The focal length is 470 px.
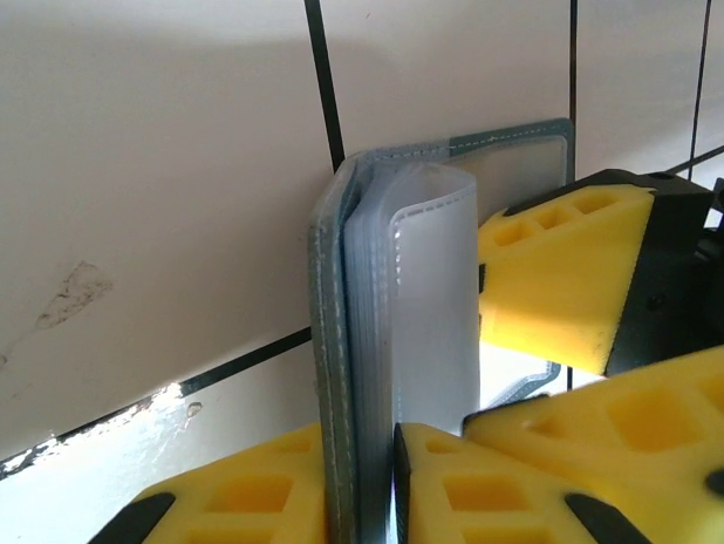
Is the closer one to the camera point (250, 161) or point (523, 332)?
point (250, 161)

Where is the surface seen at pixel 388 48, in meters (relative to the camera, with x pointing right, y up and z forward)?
(0.007, 0.057, 0.118)

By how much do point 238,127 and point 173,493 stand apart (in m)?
0.07

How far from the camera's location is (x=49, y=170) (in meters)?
0.09

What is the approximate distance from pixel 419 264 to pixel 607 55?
0.14m

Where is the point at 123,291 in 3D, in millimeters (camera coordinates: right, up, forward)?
(-50, -4, 96)

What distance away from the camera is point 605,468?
0.07m

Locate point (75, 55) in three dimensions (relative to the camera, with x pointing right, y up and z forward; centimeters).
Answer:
(-5.2, 3.9, 8.3)

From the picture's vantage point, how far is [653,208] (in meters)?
0.12

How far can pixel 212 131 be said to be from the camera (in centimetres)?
9.9

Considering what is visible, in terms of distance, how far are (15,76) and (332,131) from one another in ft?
0.21

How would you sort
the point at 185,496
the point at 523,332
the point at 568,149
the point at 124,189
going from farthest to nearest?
the point at 568,149 > the point at 523,332 > the point at 124,189 > the point at 185,496

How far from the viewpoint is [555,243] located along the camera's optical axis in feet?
0.41

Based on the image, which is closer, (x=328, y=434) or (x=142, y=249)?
(x=328, y=434)

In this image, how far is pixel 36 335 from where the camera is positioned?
89 millimetres

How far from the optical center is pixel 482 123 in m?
0.14

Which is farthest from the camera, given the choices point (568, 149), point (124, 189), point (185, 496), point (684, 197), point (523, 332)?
point (568, 149)

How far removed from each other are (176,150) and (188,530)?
7.2 cm

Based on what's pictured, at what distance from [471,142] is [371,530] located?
0.11 m

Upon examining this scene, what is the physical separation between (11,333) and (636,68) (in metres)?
0.22

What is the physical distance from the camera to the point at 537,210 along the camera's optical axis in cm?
13.8

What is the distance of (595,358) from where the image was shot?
0.466 ft

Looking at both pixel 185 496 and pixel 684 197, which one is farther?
pixel 684 197
